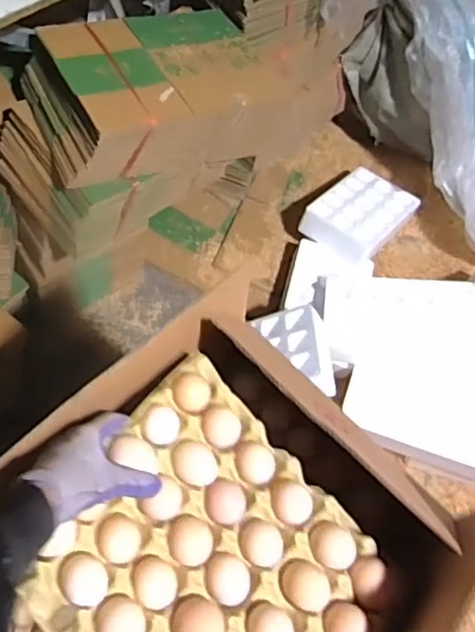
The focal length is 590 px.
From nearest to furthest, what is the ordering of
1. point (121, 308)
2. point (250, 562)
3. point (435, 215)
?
1. point (250, 562)
2. point (121, 308)
3. point (435, 215)

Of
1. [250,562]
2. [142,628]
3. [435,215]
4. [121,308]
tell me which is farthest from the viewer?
[435,215]

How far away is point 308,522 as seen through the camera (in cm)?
65.2

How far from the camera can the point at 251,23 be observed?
124.3cm

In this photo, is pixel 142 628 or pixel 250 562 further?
pixel 250 562

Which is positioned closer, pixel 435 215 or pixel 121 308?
pixel 121 308

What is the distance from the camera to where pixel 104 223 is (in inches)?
44.95

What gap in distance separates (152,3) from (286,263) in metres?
0.774

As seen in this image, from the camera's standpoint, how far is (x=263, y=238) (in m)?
1.690

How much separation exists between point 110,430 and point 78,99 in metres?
0.607

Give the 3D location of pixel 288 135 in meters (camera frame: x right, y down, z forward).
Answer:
(0.132, -0.517, 1.642)

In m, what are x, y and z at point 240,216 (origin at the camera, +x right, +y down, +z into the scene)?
(-0.005, -0.303, 1.724)

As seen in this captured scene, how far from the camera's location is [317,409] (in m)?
0.654

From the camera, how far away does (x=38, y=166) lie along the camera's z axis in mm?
1109

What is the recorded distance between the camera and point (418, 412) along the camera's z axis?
60.25 inches

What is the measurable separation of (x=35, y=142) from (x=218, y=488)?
78.3 cm

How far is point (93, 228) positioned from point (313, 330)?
516 millimetres

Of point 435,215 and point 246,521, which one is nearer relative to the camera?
point 246,521

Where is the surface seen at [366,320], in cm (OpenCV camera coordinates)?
(29.7, -0.7, 154.7)

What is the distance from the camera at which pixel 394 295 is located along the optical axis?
1534 millimetres

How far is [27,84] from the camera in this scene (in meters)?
1.065

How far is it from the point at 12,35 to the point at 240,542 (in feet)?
3.046

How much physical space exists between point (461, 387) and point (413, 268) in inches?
15.12
